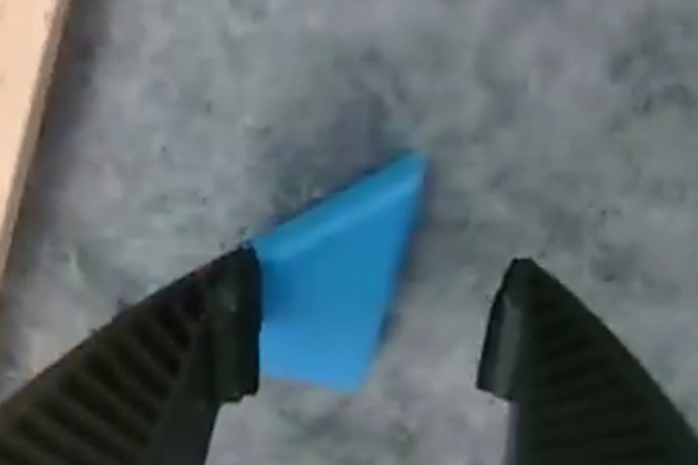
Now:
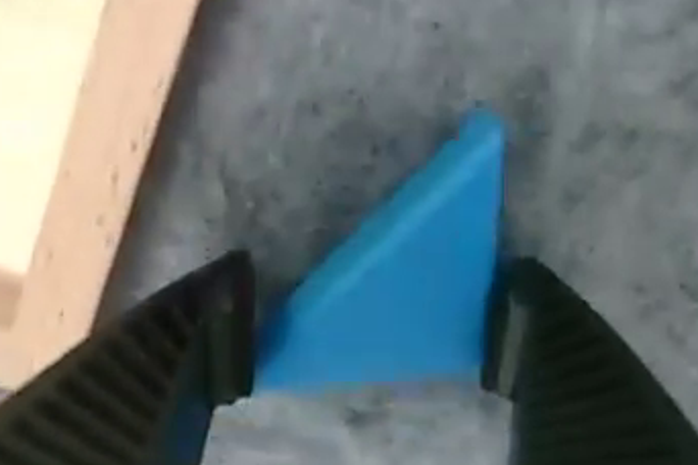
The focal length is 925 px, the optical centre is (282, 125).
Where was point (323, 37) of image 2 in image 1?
[162, 143]
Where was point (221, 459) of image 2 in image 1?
out of view
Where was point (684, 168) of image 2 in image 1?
[508, 252]
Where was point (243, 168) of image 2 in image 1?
[100, 259]
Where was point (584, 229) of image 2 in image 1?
[420, 308]
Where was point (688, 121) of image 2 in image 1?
[507, 211]
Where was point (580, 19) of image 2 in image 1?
[396, 123]
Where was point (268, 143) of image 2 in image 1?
[120, 237]
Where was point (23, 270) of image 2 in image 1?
out of view
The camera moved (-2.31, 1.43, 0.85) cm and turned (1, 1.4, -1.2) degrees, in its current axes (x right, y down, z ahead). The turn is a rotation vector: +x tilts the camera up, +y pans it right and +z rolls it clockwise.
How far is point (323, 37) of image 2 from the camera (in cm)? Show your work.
Same point in image 1: (162, 143)
Lens distortion: small
Without the rotation = (162, 143) rotated by (-1, -1.4, 1.2) degrees = (138, 156)
Shift in x = 138 - 323 = -185 px
Pixels from centre = 138 - 282 = -144 px
Depth = (focal length × move right - pixels from centre × move ahead) / shift = (925 × (-2.31) - (-144) × 0.85) / (-185) = (-2136.75 - (-122.4)) / (-185) = -2014.35 / (-185) = 10.9 cm
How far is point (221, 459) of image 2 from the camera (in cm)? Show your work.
Same point in image 1: out of view, so can't triangulate
Estimated depth ≈ 13.1 cm
